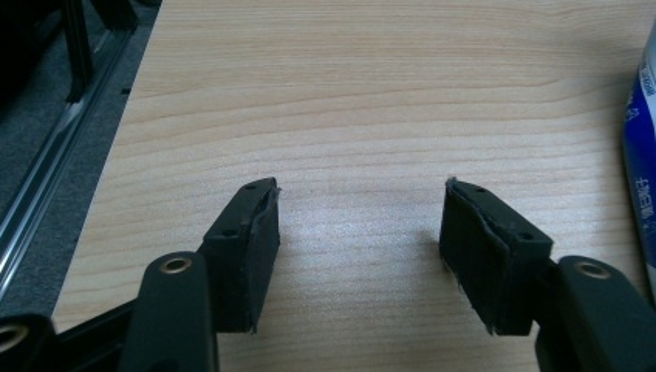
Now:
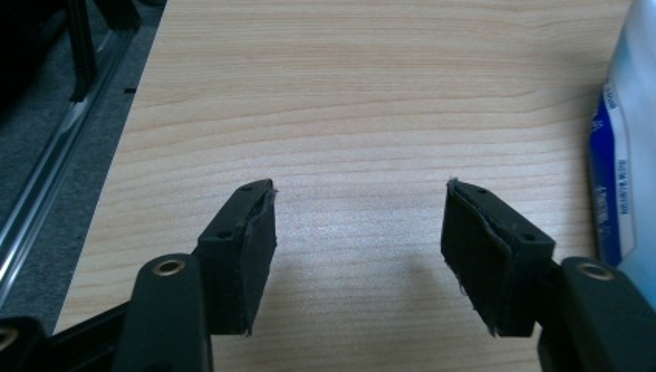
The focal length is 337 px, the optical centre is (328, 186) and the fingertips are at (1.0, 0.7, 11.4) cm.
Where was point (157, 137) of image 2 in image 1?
[156, 129]
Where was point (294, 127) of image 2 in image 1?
[305, 118]
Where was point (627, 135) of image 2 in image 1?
out of view
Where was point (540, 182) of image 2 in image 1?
[572, 175]
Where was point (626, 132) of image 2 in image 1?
out of view
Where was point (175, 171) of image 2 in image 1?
[177, 165]
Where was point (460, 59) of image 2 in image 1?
[478, 47]
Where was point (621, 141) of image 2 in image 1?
out of view
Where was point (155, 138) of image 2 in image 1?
[155, 130]
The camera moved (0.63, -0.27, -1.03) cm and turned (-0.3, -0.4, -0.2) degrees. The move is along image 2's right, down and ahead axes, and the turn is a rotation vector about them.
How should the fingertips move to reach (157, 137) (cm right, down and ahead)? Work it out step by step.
Same point in image 1: (156, 129)
Lens distortion: small
Corrected for the turn = (156, 129) rotated by (0.3, 0.4, 0.2) degrees = (159, 127)
Parallax in y = 127 - 137 = -10 px
Pixels from centre = 127 - 186 = -59 px
Depth = (focal length * move down - pixels from centre * move ahead) / parallax = (337 * (-0.27) - (-59) * (-1.03)) / (-10) = (-90.99 - 60.77) / (-10) = -151.76 / (-10) = 15.2 cm
Right of the camera = (x - centre x) * depth / focal length = (157 - 328) * 15.2 / 337 = -7.7 cm
Down from the camera = (y - centre y) * depth / focal length = (137 - 186) * 15.2 / 337 = -2.2 cm
From the fingertips = (right, down, depth) - fingertips = (-7.7, -2.2, 15.2) - (1.0, 0.7, 11.4) = (-8.7, -2.9, 3.8) cm
Would the fingertips close on that exact spot? no
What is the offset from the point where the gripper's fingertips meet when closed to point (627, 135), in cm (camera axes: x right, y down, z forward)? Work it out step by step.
Same point in image 1: out of view, so can't triangulate
Depth by eye ≈ 11.9 cm
Right of the camera = (x - centre x) * depth / focal length = (627 - 328) * 11.9 / 337 = 10.6 cm
Down from the camera = (y - centre y) * depth / focal length = (135 - 186) * 11.9 / 337 = -1.8 cm
From the fingertips = (right, down, depth) - fingertips = (10.6, -1.8, 11.9) - (1.0, 0.7, 11.4) = (9.6, -2.5, 0.5) cm
Would the fingertips close on that exact spot? no
